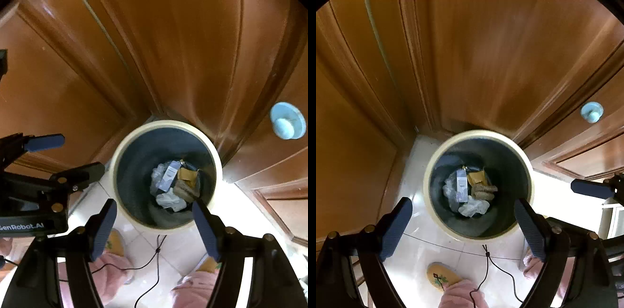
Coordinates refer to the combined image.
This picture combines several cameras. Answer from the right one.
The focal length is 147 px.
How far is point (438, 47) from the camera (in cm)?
15.6
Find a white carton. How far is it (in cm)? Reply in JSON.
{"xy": [461, 183], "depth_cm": 47.8}
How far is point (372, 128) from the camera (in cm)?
24.3
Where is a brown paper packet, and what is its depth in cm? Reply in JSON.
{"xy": [476, 178], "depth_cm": 48.9}
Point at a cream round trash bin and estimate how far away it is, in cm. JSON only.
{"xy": [432, 163], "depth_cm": 26.1}
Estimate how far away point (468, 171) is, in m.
0.505
